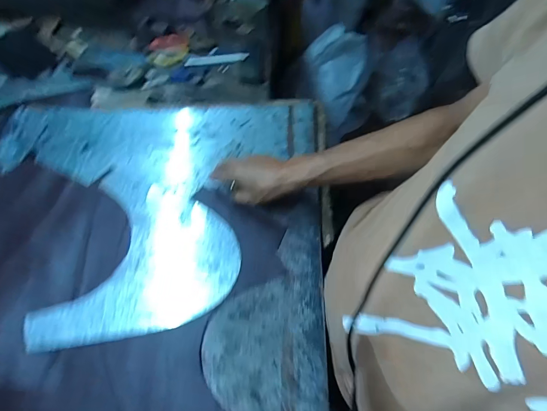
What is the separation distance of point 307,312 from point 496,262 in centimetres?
31.4

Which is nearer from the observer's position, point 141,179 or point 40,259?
point 40,259

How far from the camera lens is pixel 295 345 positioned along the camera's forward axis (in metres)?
0.462

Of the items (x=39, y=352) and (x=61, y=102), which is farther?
(x=61, y=102)

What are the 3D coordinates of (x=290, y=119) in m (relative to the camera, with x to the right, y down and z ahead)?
(0.032, -0.168, 0.656)

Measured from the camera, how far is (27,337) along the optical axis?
18.06 inches

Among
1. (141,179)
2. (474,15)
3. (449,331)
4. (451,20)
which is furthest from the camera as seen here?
(451,20)

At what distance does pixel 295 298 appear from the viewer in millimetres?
496

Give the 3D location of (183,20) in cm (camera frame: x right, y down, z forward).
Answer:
(-26.5, -54.1, 98.0)

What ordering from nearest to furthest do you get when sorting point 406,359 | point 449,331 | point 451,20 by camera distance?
point 449,331 → point 406,359 → point 451,20

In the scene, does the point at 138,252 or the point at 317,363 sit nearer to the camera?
the point at 317,363

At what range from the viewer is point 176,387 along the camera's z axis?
459mm

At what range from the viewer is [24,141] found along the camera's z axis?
0.664 m

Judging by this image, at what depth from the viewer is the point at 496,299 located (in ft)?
0.678

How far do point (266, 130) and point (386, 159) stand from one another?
275mm

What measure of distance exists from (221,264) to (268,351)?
0.478 ft

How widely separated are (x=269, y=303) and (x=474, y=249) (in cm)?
32.4

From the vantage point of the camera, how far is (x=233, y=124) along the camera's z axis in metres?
0.661

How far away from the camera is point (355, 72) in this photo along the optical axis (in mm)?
1376

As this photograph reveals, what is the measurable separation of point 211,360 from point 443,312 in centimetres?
32.0

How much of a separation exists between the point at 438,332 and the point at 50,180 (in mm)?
653

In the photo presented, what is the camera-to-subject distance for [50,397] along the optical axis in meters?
0.431

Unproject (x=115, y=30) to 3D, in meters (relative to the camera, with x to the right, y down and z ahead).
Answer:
(-0.414, -0.458, 0.875)
